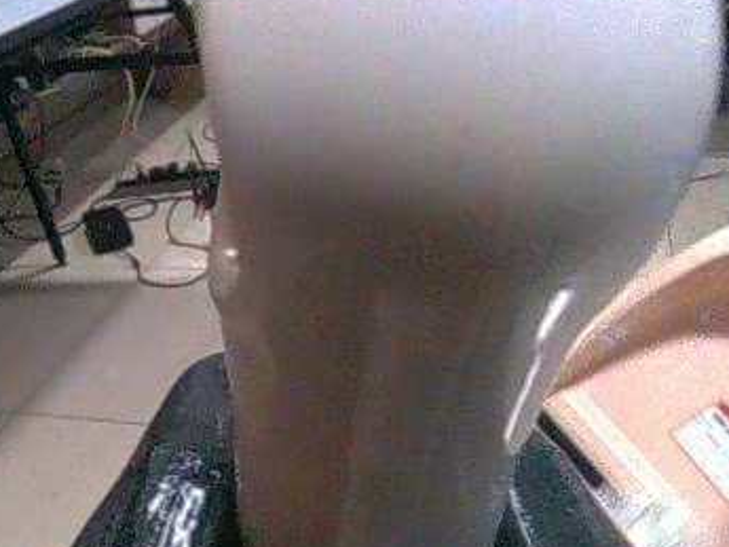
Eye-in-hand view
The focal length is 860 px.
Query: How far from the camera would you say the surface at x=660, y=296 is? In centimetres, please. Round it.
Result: About 65cm.
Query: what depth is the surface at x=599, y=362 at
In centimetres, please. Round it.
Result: The surface at x=599, y=362 sits about 68cm away.
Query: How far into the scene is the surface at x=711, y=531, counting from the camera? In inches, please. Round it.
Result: 24in.
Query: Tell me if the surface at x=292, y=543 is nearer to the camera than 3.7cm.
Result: No
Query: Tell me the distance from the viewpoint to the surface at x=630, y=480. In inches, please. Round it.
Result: Roughly 25in from the viewpoint.
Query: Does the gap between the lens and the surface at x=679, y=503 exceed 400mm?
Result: Yes
